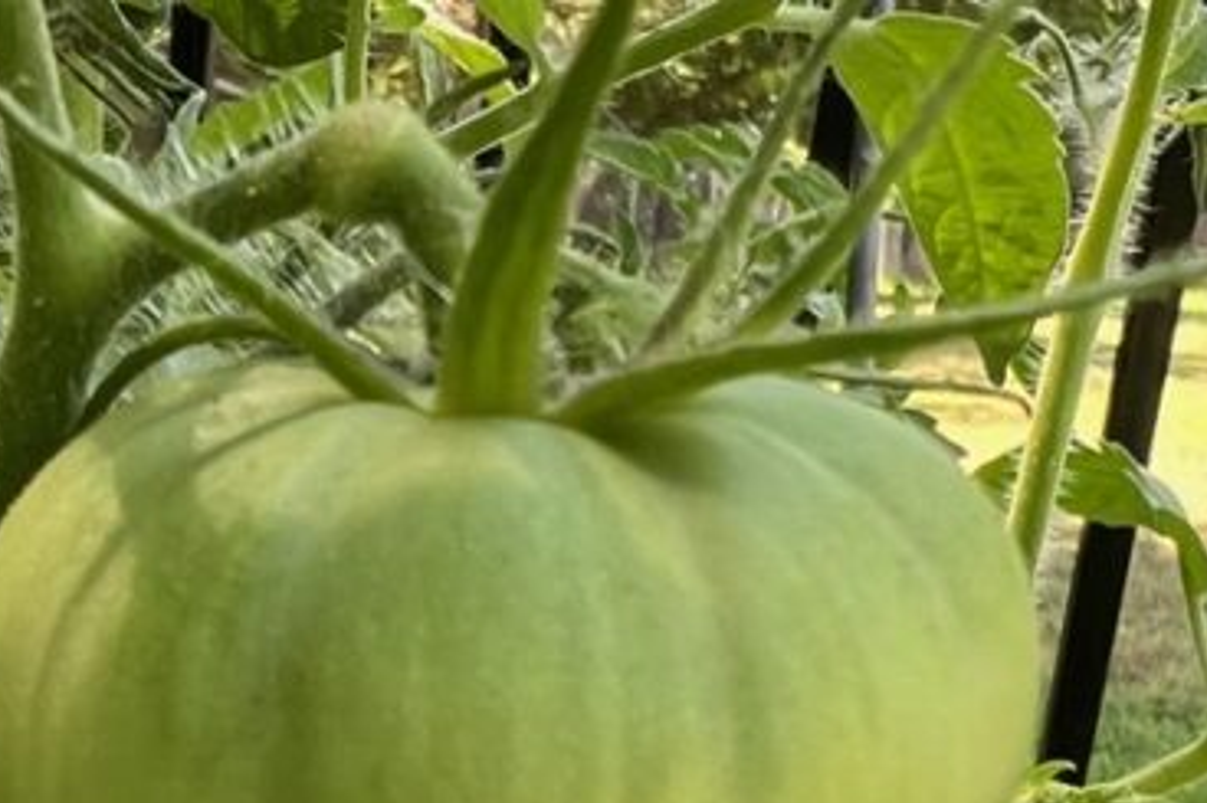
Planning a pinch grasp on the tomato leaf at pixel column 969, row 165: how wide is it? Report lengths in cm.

roughly 2.1 centimeters

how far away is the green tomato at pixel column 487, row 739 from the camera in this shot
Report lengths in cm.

roughly 33.6 centimeters

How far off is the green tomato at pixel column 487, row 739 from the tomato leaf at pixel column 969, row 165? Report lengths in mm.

roughly 153 millimeters

